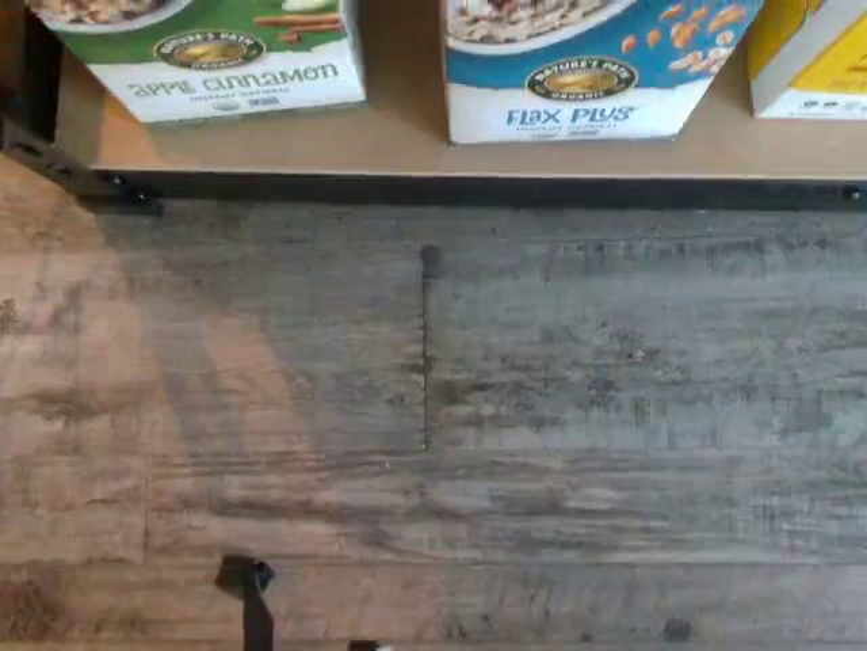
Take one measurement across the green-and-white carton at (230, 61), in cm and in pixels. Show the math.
Real span ≈ 12.9 cm
Endpoints: (83, 61), (361, 61)
Span in pixels = 361 − 83 = 278 px
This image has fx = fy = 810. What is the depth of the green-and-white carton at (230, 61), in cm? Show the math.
Distance = focal length × real span ÷ span in pixels = 810 × 12.9 ÷ 278 = 37.6 cm
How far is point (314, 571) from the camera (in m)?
0.517
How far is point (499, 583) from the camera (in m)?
0.512
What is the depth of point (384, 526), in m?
0.517
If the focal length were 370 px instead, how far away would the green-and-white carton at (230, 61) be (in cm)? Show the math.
Distance = focal length × real span ÷ span in pixels = 370 × 12.9 ÷ 278 = 17.2 cm
